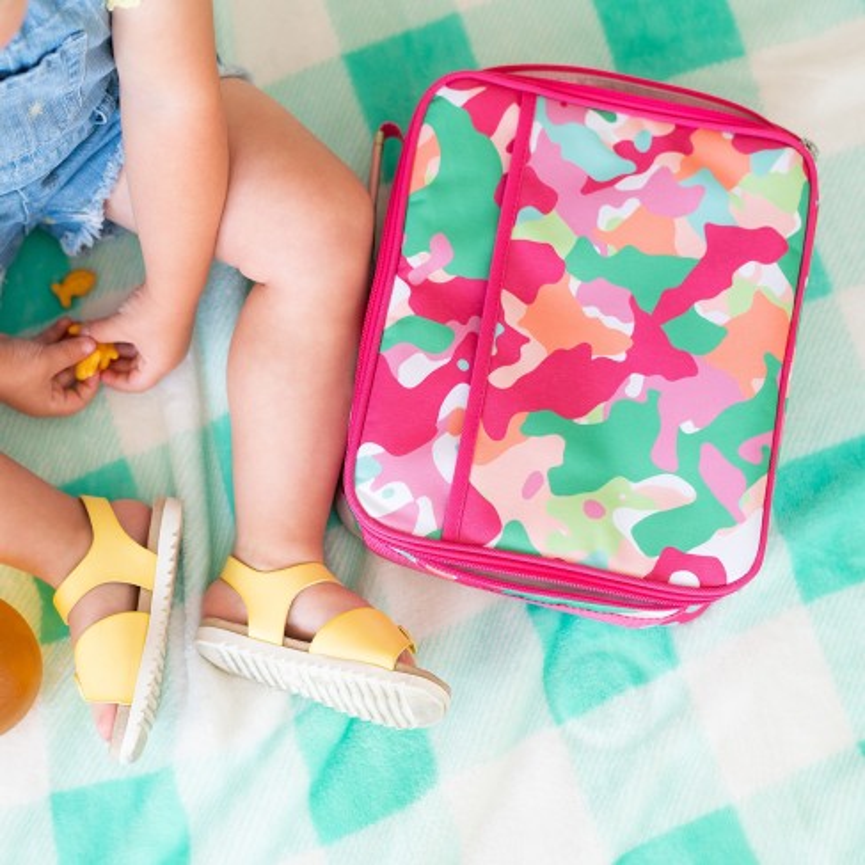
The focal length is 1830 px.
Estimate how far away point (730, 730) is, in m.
1.009
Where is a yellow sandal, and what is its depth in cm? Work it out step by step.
Pixel: (125, 634)
Endpoints: (111, 507), (121, 759)
Apparent span = √((121 - 111)² + (759 - 507)²) = 252 px
Real span ≈ 13.5 cm
Distance = focal length · real span / apparent span = 1830 · 13.5 / 252 = 98.0 cm
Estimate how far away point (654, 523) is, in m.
0.959
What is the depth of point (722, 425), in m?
0.967
